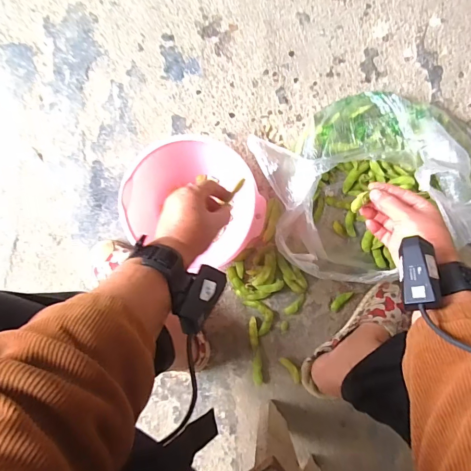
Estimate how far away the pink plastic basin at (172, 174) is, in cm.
57.8
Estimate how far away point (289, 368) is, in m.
0.606
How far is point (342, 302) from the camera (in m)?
0.602
